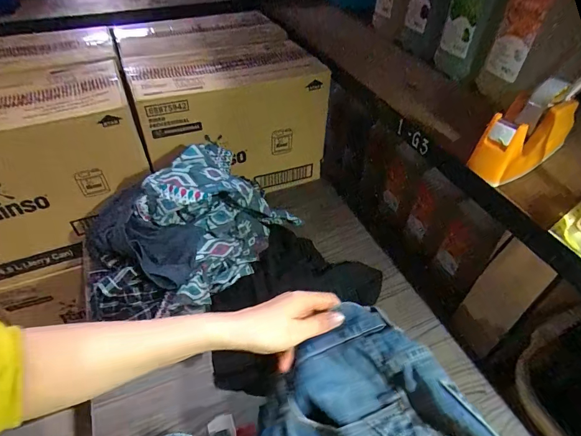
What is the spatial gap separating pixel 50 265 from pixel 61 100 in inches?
14.16

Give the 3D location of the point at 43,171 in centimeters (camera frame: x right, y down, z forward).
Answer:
(-44.1, -8.2, 65.5)

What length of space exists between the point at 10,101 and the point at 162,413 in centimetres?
59.1

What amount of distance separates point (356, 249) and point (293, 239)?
0.15 metres

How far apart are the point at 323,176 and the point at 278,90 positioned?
29.3cm

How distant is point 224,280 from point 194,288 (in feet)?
0.17

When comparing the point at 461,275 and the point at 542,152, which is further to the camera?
the point at 461,275

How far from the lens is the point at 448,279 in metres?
0.94

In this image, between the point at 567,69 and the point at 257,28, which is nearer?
the point at 567,69

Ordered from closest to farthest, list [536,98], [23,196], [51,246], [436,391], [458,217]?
[436,391], [536,98], [23,196], [51,246], [458,217]

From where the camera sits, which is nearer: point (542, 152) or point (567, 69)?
point (542, 152)

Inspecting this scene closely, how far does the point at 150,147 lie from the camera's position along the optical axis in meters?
0.72

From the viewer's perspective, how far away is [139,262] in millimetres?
653

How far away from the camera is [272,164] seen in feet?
2.85

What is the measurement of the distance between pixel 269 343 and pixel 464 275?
0.69 metres

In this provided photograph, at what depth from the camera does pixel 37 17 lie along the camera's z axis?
919 millimetres

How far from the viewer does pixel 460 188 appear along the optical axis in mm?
874

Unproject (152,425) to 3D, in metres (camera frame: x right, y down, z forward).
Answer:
(-0.203, 0.304, 0.539)

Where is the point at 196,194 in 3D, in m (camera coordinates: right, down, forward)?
(-0.157, -0.038, 0.610)

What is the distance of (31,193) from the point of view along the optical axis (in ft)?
2.20

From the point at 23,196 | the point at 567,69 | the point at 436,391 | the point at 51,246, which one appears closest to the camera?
the point at 436,391

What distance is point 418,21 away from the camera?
2.694 feet

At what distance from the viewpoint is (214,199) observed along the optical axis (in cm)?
67.3
